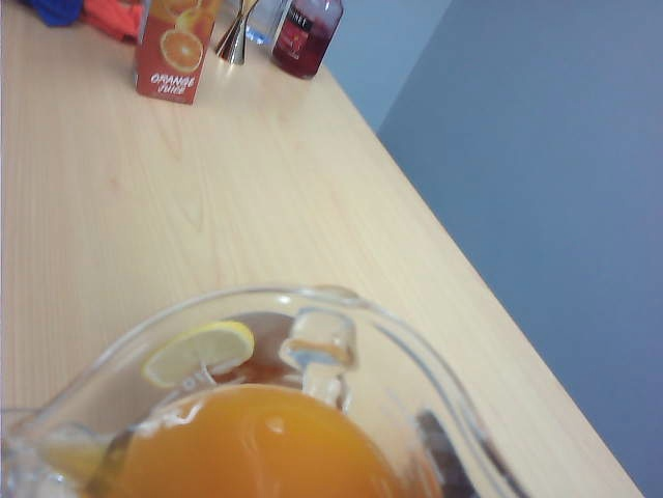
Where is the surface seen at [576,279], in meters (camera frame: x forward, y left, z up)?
(1.509, -0.762, -0.102)

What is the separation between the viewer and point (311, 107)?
2.621 feet

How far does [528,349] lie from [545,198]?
1.176 m

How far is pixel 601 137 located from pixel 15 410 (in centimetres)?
160.3

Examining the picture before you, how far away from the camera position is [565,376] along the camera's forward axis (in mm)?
1541

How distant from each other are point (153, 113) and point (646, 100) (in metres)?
1.370

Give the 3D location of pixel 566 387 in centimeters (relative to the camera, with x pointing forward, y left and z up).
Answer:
(153.4, -74.0, -45.3)

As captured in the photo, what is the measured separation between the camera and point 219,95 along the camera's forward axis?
27.09 inches

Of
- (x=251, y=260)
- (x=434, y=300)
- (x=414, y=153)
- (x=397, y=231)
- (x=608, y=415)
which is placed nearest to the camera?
(x=251, y=260)

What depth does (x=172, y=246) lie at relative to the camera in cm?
44.5

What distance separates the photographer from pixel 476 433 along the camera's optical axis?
0.438 meters

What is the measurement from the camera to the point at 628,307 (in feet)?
4.514

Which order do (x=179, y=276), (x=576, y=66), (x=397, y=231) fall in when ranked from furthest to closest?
1. (x=576, y=66)
2. (x=397, y=231)
3. (x=179, y=276)

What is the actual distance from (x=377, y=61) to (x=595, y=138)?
1.004 metres

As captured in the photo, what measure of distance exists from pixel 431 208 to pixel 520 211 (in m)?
0.460

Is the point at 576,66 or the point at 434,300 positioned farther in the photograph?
the point at 576,66

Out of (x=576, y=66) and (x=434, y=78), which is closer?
(x=576, y=66)

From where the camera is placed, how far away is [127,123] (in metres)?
0.550

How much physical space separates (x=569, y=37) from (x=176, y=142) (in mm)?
1486

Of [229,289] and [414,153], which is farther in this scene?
[414,153]

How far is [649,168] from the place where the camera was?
1.338 metres

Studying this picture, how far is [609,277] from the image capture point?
4.670 feet

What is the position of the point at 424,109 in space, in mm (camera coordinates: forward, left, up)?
(2138, -393, 625)
